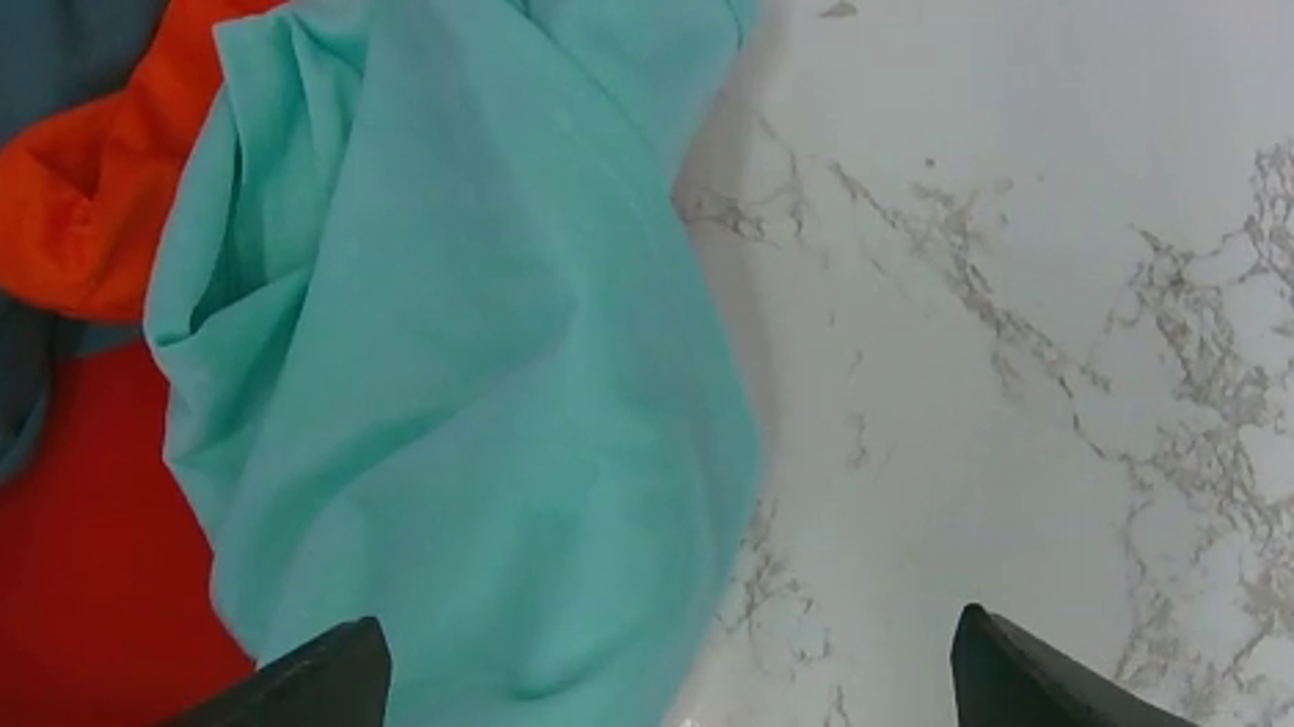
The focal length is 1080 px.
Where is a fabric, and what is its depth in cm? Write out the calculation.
Pixel: (461, 422)
Endpoints: (153, 348), (725, 338)
Apparent size = √((725 - 153)² + (348 - 338)²) = 572 px
True size ≈ 16.8 cm
Distance = focal length · true size / apparent size = 1080 · 16.8 / 572 = 31.7 cm
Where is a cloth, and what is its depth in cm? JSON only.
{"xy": [75, 196], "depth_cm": 33.7}
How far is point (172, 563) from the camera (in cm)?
38.7
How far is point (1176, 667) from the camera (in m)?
0.344
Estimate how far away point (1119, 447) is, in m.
0.350
